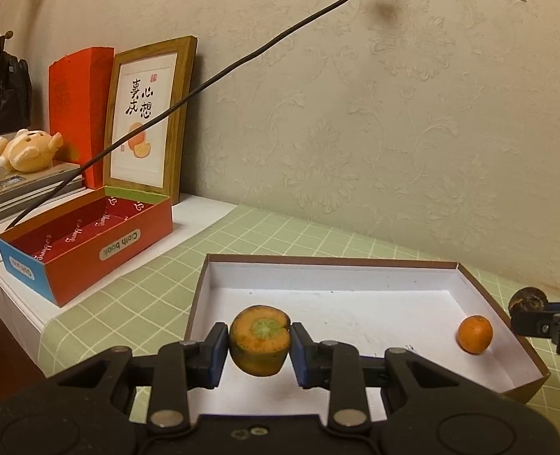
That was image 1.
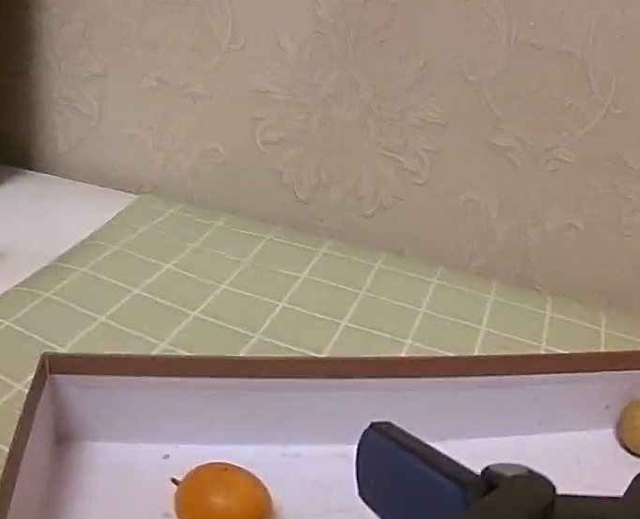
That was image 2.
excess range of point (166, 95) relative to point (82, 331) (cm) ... 16.5
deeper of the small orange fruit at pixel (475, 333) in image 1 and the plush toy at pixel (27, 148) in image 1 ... plush toy
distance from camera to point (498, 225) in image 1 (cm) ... 43.4
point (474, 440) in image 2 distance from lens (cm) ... 31.0
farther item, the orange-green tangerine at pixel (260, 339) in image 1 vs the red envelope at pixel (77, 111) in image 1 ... red envelope
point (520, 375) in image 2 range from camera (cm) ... 30.2
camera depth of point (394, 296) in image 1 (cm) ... 36.2
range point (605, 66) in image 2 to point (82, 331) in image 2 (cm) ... 35.0
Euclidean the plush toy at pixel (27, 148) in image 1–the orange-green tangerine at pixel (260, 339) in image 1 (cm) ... 78.3
